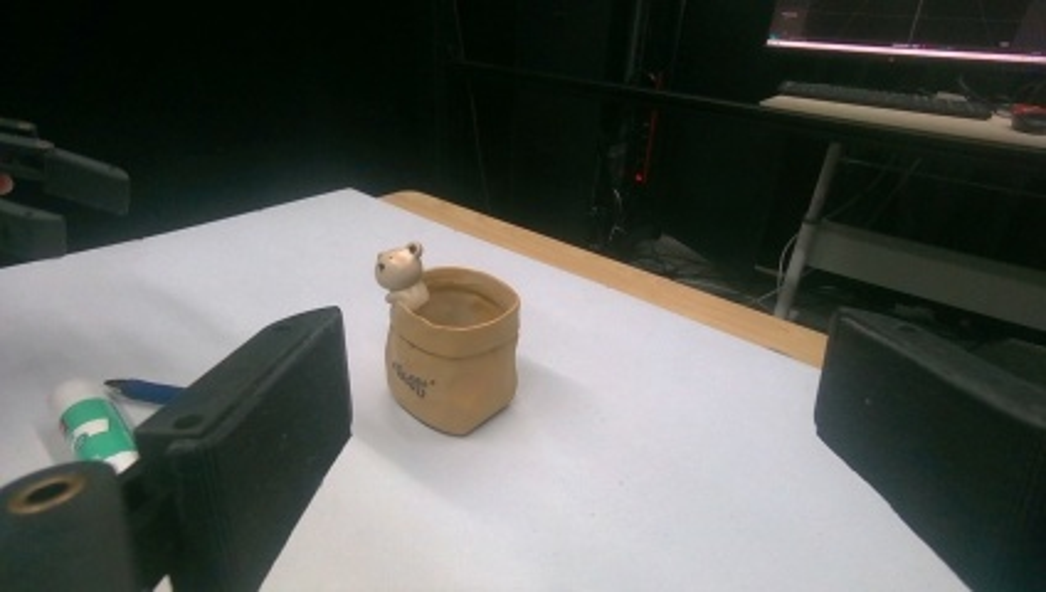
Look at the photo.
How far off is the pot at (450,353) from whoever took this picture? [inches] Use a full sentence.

From the lens, the pot at (450,353) is about 11.4 inches away.

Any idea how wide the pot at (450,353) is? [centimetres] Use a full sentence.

The true width of the pot at (450,353) is 7.5 centimetres.

